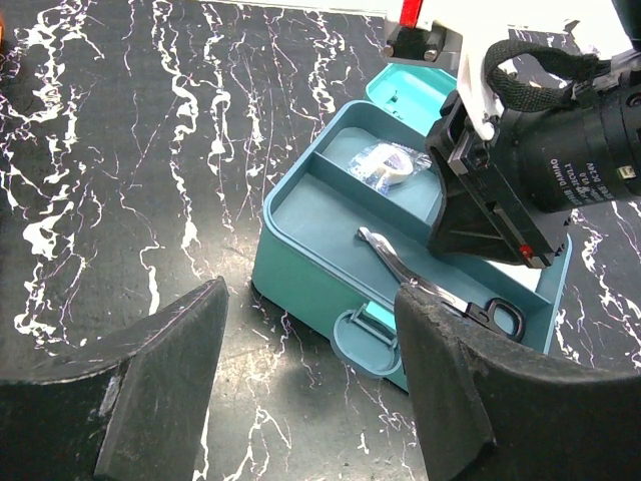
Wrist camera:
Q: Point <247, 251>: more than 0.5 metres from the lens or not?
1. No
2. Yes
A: 1
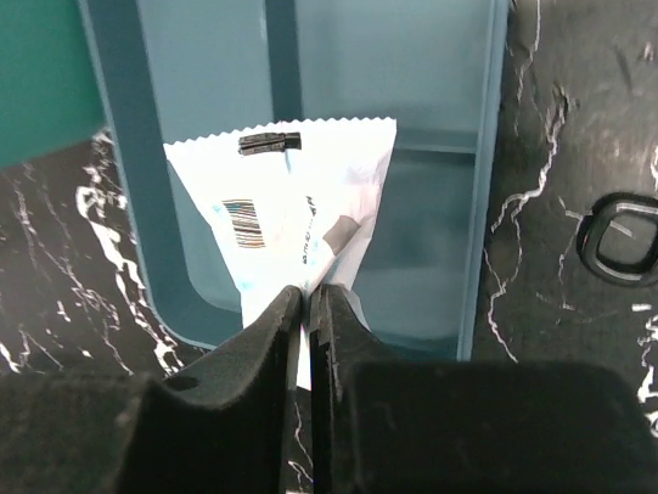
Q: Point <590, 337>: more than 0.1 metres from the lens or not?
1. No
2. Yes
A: 2
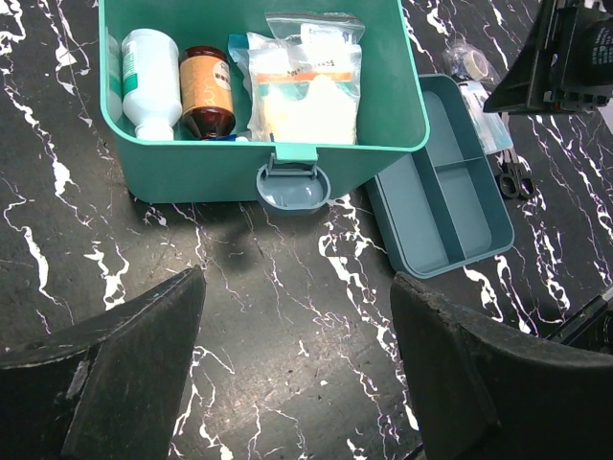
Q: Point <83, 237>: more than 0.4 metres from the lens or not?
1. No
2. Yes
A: 1
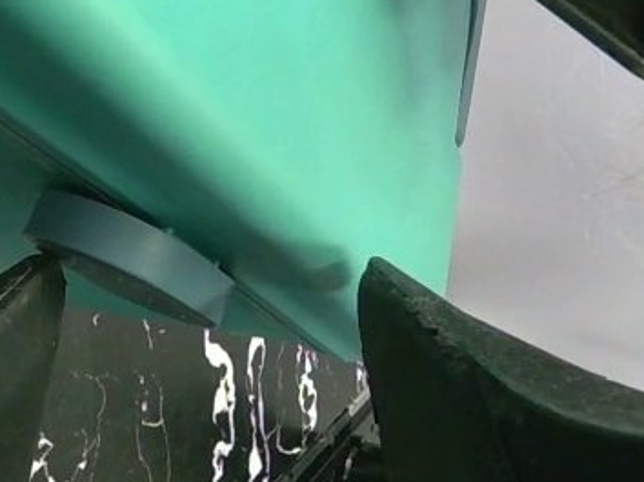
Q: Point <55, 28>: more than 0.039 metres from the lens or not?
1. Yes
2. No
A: 1
